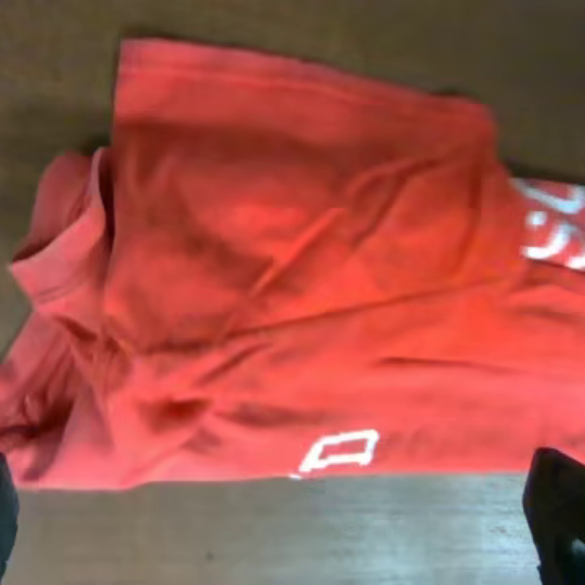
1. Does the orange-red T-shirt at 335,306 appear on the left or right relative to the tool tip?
Right.
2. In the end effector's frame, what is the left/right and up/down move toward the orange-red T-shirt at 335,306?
Right: 1.1in / down: 1.6in.
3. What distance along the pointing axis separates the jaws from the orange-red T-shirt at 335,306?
5.8in.
